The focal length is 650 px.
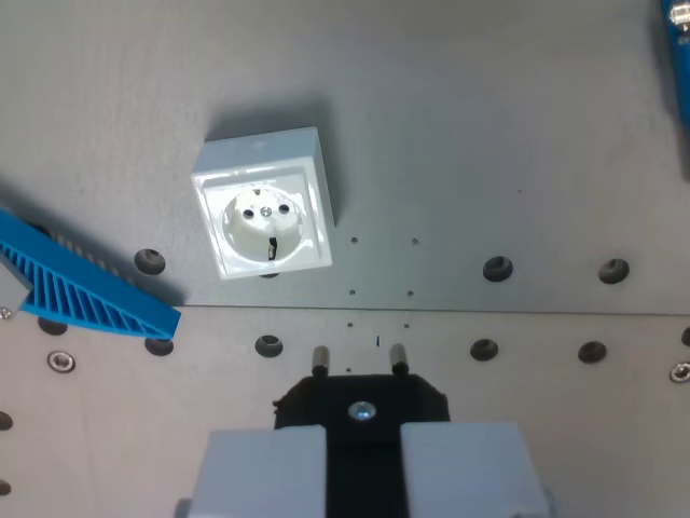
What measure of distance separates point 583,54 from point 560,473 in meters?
0.306

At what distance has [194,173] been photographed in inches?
12.62

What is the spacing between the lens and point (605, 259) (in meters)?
0.397

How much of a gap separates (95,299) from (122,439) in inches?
5.58

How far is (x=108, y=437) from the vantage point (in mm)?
468

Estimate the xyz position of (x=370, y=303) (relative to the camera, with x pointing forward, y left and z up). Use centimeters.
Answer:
(41.1, -1.5, -2.4)

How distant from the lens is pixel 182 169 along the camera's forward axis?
368 millimetres

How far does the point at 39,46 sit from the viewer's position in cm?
33.6

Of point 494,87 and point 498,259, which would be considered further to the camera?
point 498,259

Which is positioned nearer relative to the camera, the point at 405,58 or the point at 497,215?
the point at 405,58

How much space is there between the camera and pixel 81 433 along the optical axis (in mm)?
467

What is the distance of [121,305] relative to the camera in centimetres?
37.6

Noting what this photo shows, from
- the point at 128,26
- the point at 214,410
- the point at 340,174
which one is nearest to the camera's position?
the point at 128,26

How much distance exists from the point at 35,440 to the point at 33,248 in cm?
17.8

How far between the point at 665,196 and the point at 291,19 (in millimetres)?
233

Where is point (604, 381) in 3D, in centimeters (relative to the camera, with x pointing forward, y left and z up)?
(44.4, -17.5, -7.9)

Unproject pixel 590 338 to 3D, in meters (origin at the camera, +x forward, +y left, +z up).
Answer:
(0.426, -0.159, -0.048)

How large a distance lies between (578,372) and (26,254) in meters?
0.350

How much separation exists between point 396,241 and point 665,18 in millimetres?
182

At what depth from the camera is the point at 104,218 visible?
0.384m

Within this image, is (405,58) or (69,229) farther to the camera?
(69,229)

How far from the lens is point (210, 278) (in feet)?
1.324

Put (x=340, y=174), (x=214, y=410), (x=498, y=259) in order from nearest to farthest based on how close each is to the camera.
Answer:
(x=340, y=174), (x=498, y=259), (x=214, y=410)
